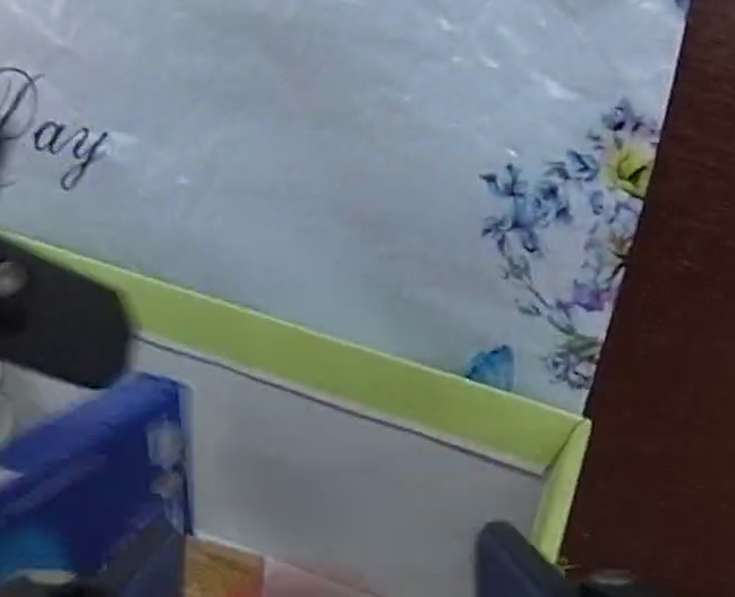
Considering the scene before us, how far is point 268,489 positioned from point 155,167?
0.104 metres

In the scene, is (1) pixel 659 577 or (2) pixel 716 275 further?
(1) pixel 659 577

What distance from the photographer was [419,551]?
0.795ft

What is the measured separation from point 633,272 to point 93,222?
0.536 feet

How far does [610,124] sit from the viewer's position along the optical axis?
201 mm

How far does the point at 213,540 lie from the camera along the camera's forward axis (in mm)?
265

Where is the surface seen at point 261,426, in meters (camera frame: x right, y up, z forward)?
(-0.032, -0.038, 0.247)

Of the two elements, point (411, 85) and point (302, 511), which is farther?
point (302, 511)

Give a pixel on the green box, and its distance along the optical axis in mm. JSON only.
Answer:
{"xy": [359, 363], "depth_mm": 230}

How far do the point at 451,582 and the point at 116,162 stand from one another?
16.4 centimetres

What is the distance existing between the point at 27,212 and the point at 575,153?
17.6cm

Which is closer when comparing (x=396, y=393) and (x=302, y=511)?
(x=396, y=393)

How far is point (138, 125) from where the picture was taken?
0.242m

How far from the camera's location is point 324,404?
9.34 inches

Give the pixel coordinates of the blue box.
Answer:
[87, 499]

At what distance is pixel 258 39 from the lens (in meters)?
0.222

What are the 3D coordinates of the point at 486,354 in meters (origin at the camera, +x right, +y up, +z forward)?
(0.032, -0.015, 0.228)

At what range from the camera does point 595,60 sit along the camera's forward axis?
0.647 ft

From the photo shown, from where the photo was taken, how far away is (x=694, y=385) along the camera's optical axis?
0.691 feet
